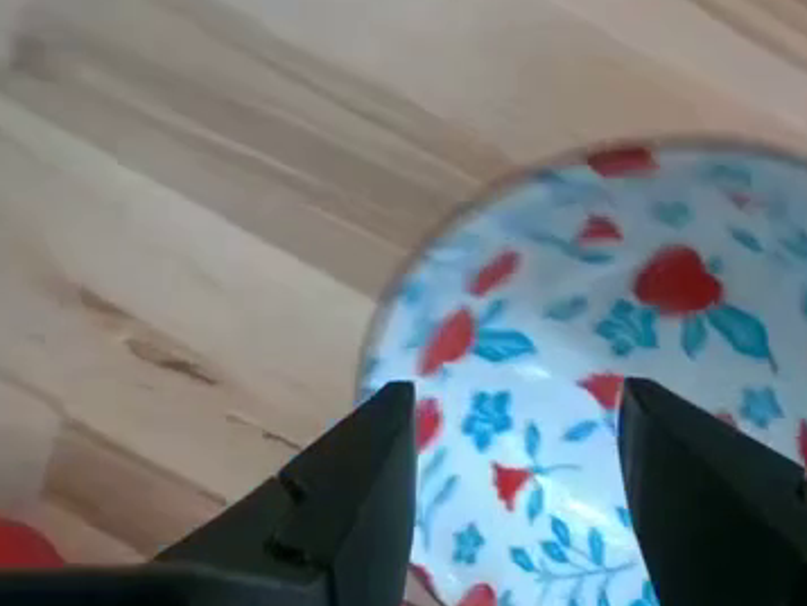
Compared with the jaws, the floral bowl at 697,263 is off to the right.
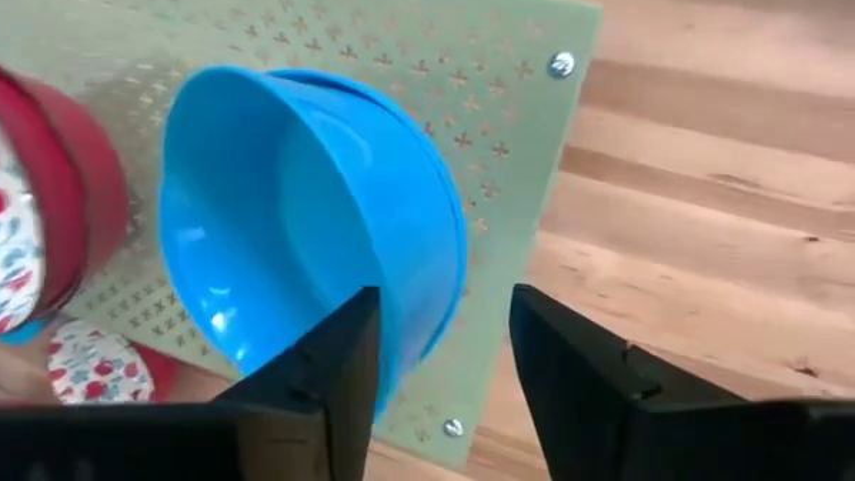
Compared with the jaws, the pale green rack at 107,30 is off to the left.
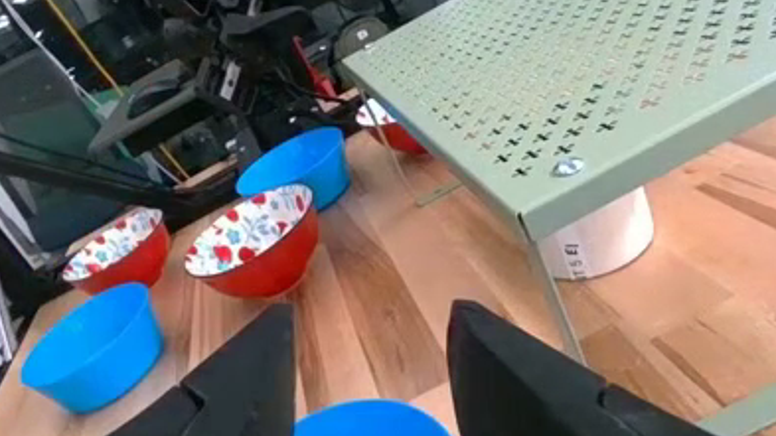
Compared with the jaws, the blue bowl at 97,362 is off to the left.
